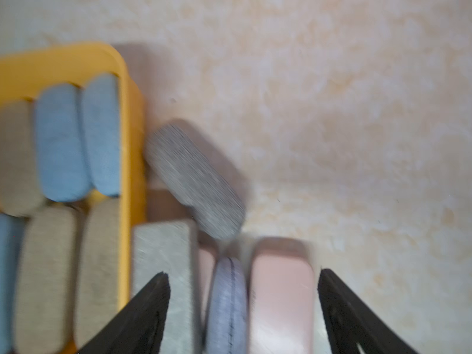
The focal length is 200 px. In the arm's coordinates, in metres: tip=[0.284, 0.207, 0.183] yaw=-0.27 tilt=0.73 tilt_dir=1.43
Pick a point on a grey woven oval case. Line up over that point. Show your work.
Grey woven oval case: pixel (226, 332)
Spot straight below the gripper: (261, 252)
Error right in the image ≈ -0.031 m
Error up in the image ≈ -0.064 m
Image right, in the arm's axes = (cos(yaw), sin(yaw)) = (cos(-0.27), sin(-0.27)) = (0.964, -0.267)
Image up, in the arm's axes = (-sin(yaw), cos(yaw)) = (0.267, 0.964)
Move = error right × image right + error up × image up = -0.031 × (0.964, -0.267) + (-0.064) × (0.267, 0.964) = (-0.047, -0.053) m
Target = tip + move = (0.284, 0.207) + (-0.047, -0.053) = (0.237, 0.154) m
Distance to move = √((-0.047)² + (-0.053)²) = 0.071 m
Lined up to begin with (within 0.02 m)? 0.071 ≥ 0.02, so no
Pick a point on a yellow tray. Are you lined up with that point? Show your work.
Yellow tray: pixel (10, 78)
Spot straight below the gripper: (261, 252)
Error right in the image ≈ -0.333 m
Error up in the image ≈ 0.206 m
Image right, in the arm's axes = (cos(yaw), sin(yaw)) = (cos(-0.27), sin(-0.27)) = (0.964, -0.267)
Image up, in the arm's axes = (-sin(yaw), cos(yaw)) = (0.267, 0.964)
Move = error right × image right + error up × image up = -0.333 × (0.964, -0.267) + 0.206 × (0.267, 0.964) = (-0.266, 0.287) m
Target = tip + move = (0.284, 0.207) + (-0.266, 0.287) = (0.018, 0.494) m
Distance to move = √((-0.266)² + 0.287²) = 0.391 m
Lined up (within 0.02 m)? 0.391 ≥ 0.02, so no
